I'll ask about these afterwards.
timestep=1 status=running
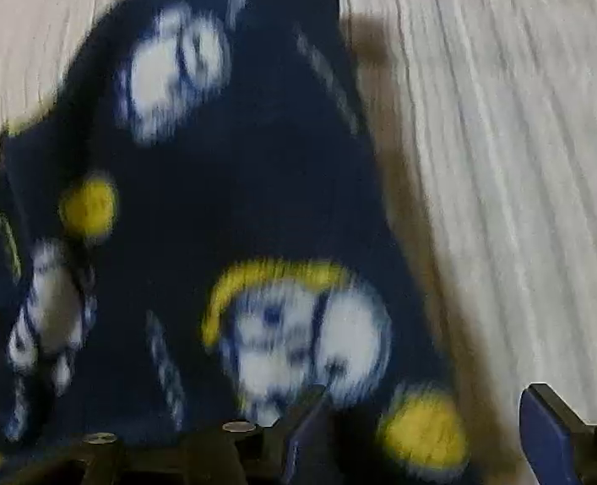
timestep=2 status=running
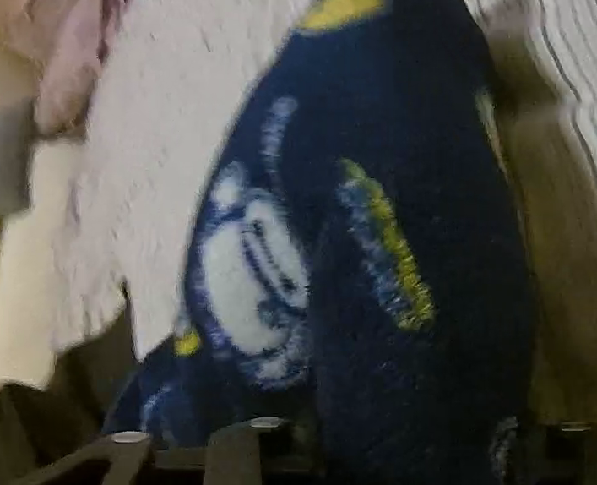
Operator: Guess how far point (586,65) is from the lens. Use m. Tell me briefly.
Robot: Estimated at 0.182 m.
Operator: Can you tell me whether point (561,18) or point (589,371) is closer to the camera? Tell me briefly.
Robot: Point (589,371), by the look of it.
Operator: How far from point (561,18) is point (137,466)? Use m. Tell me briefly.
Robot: It's about 0.192 m.
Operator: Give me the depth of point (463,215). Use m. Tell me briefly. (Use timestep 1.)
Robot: Looks like 0.270 m.
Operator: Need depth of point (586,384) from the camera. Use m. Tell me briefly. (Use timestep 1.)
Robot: 0.215 m, roughly.
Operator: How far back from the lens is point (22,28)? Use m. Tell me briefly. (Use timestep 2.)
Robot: I'd say 1.868 m.
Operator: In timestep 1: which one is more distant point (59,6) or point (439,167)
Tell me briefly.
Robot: The more distant is point (59,6).
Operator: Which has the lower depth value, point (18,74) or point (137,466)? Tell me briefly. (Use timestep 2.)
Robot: Closer: point (137,466)
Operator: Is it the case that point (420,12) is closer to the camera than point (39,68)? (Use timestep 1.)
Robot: yep
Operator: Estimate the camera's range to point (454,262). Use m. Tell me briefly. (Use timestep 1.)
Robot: 0.265 m or so.
